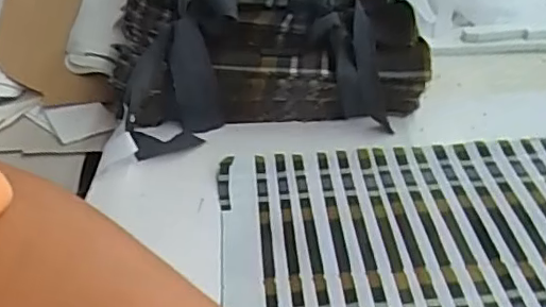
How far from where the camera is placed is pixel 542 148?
486mm

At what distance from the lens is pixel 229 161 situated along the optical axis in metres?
0.48

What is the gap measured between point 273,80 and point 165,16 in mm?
121

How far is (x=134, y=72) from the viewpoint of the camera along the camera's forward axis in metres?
0.53

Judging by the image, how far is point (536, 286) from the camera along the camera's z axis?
38.4 cm

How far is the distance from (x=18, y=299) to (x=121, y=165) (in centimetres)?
25.4

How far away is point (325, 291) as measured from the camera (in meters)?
0.38

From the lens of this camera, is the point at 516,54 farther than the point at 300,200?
Yes

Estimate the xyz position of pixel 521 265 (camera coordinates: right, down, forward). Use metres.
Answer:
(0.154, 0.069, 0.397)

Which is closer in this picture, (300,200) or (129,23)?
(300,200)

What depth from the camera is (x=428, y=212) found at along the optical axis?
1.450 feet

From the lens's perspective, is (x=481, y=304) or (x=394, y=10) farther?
(x=394, y=10)

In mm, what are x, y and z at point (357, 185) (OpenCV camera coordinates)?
(62, 24, 465)

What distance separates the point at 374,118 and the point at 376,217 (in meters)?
0.12

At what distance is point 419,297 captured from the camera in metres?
0.38

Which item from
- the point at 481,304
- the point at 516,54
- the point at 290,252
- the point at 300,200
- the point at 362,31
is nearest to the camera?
the point at 481,304

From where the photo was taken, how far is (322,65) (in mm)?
514

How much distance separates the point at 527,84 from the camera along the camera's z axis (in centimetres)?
58.3

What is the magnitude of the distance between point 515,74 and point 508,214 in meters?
0.21

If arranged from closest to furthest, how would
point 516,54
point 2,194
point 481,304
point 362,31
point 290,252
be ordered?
point 2,194
point 481,304
point 290,252
point 362,31
point 516,54

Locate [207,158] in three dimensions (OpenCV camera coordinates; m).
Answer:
(-0.053, 0.004, 0.498)

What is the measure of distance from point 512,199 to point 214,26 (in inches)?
10.85

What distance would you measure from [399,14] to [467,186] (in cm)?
15.5
